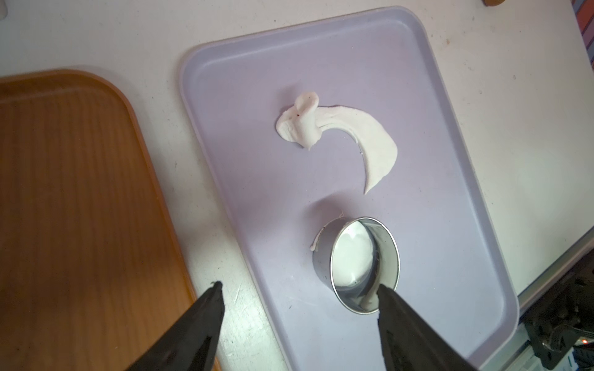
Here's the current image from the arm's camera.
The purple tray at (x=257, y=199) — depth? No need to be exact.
about 18 cm
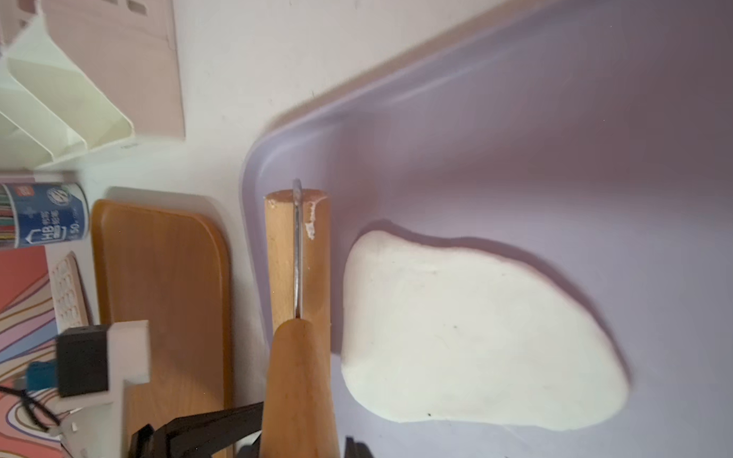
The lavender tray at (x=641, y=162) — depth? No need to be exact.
about 15 cm
